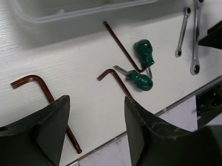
- How much distance separates the camera from the thin dark rod at pixel (122, 47)?
- 0.36 meters.
- depth from camera for the surface at (90, 72)
- 0.33 meters.
- Looking at this photo, is the surface at (44, 65) or the surface at (209, 21) farther from where the picture was taken?
- The surface at (209, 21).
- Camera-to-surface at (211, 95) range?
- 0.55 meters.
- Which one's further back, the surface at (170, 42) or the surface at (150, 162)?
- The surface at (170, 42).
- need distance the surface at (44, 65) to the thin dark rod at pixel (122, 47)
- 0.16 meters.
